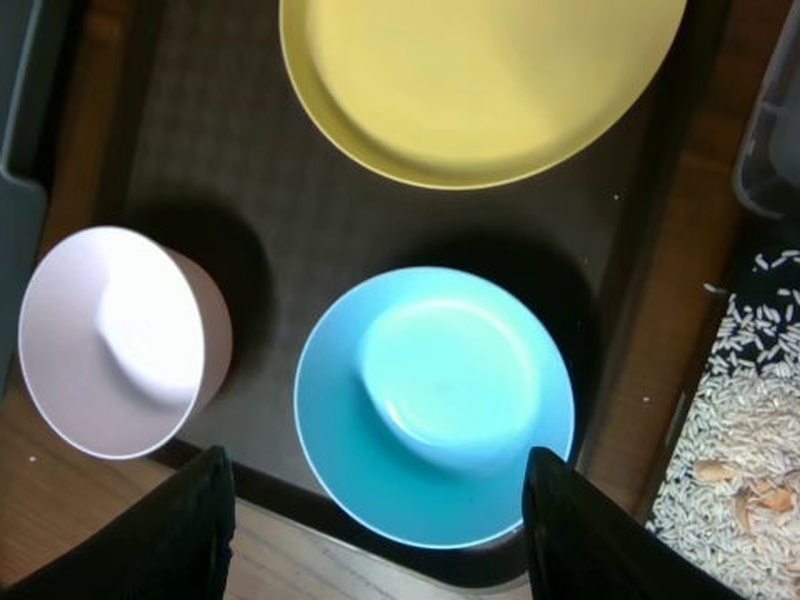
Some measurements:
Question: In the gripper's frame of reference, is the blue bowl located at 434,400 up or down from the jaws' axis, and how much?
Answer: 8.6 cm down

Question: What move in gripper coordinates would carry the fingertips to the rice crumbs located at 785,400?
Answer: 17.5 cm right, 6.3 cm down, 11.8 cm forward

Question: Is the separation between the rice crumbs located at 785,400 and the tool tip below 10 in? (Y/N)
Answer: Y

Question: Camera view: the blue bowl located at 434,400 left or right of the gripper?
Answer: right

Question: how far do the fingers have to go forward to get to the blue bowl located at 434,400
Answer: 15.0 cm

